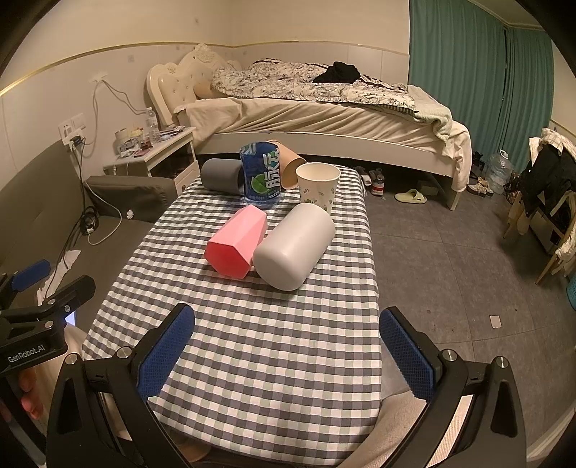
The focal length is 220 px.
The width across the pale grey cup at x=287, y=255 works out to 6.4 centimeters.
